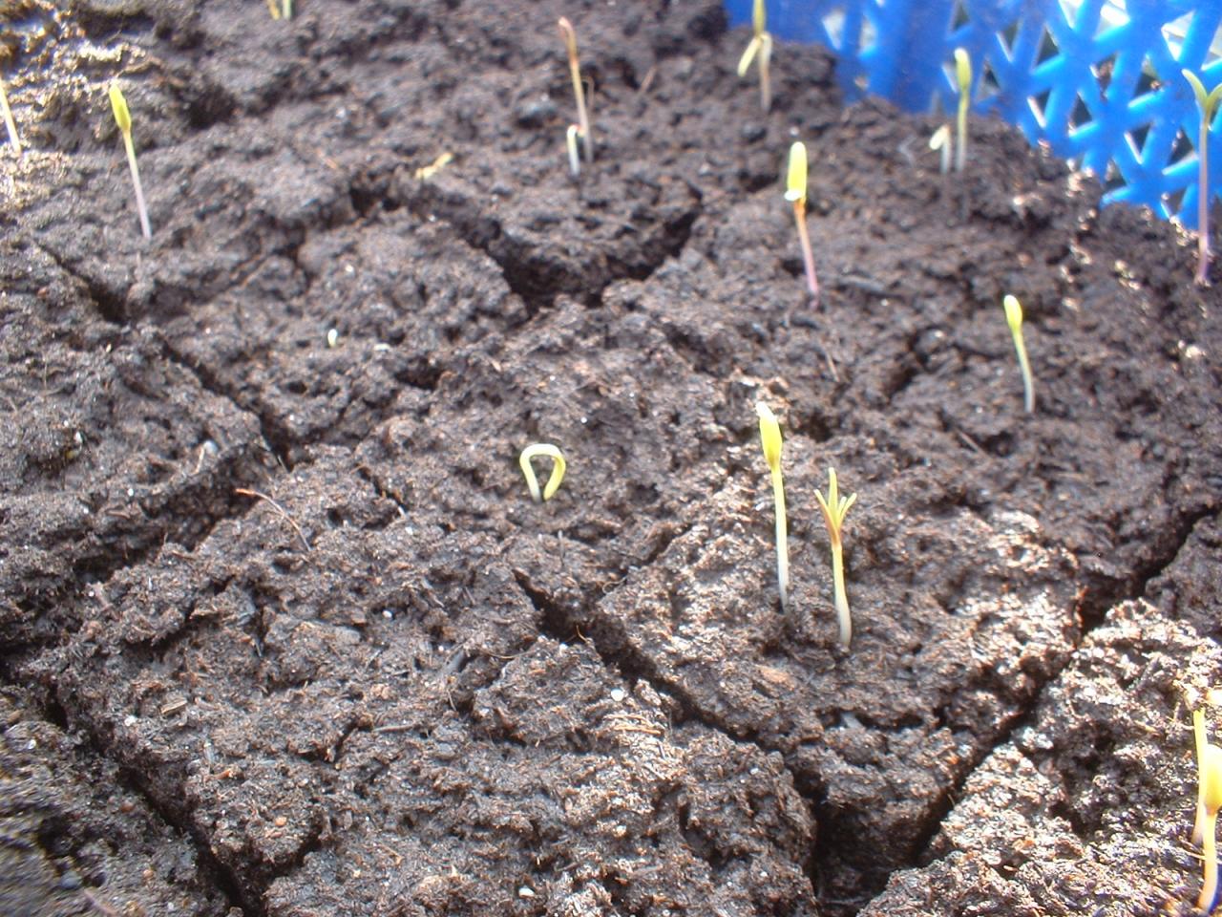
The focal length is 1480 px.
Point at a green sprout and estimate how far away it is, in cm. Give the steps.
Pixel: (777, 492)
Endpoints: (760, 401), (787, 609)
Apparent size = √((787 − 760)² + (609 − 401)²) = 210 px
Actual size ≈ 2.8 cm
Depth = focal length × actual size ÷ apparent size = 1480 × 2.8 ÷ 210 = 19.7 cm
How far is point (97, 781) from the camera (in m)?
0.19
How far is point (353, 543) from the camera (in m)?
0.21
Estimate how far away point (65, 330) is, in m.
0.23
